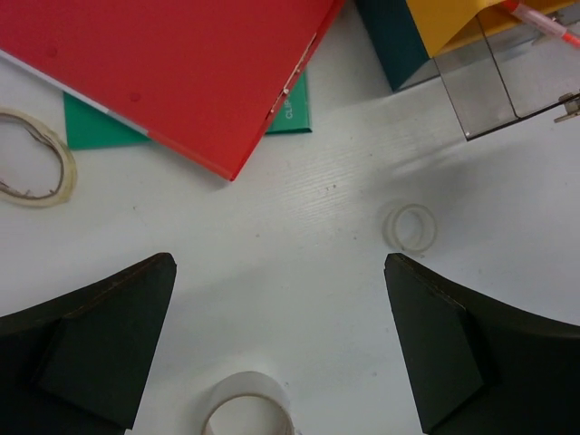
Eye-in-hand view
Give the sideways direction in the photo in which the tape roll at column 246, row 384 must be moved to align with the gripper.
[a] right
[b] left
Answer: a
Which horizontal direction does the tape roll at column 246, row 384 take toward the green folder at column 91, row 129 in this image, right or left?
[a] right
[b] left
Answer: b
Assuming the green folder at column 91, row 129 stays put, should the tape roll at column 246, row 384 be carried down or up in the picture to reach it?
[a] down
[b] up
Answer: b
